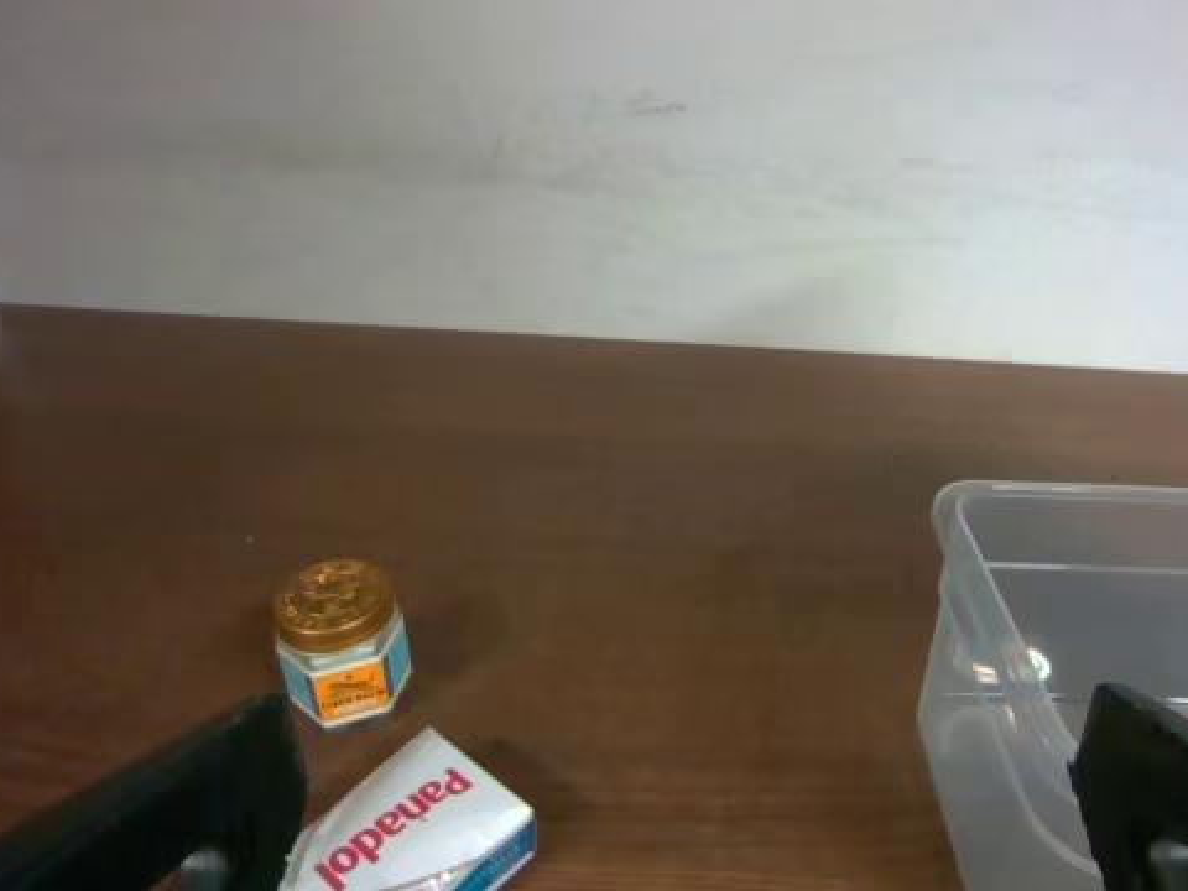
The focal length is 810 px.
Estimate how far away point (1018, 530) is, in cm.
27.9
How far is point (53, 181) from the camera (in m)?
0.576
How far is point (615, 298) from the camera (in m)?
0.618
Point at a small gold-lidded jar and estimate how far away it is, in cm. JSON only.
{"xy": [340, 619], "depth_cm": 27.3}
